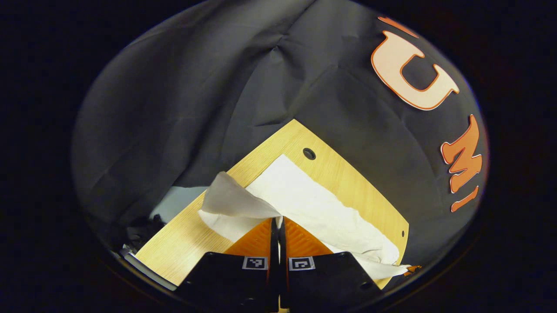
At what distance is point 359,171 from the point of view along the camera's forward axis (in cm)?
56.5

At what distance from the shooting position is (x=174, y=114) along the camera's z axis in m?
0.320

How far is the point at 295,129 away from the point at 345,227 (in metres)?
0.423

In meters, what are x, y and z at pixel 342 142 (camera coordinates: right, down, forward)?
(0.261, -0.073, 0.518)

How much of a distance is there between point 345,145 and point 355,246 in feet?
1.420

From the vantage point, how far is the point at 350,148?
20.35 inches

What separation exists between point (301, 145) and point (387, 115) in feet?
1.062

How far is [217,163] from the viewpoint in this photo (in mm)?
647

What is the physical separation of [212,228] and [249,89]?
1.463 feet

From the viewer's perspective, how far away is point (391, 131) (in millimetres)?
341

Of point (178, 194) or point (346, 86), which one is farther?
point (178, 194)

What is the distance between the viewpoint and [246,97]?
1.364 feet

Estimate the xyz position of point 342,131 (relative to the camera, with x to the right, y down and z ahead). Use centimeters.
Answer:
(24.4, -11.9, 47.9)

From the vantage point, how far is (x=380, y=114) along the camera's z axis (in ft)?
1.100

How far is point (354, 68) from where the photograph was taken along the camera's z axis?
0.278 meters

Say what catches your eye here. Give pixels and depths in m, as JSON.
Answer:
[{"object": "black cloth wall", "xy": [196, 87], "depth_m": 0.290}, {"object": "table", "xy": [348, 174], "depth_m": 0.512}, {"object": "trousers", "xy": [313, 208], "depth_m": 0.331}]

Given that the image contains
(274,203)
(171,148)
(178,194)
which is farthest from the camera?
(178,194)

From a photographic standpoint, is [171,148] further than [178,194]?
No
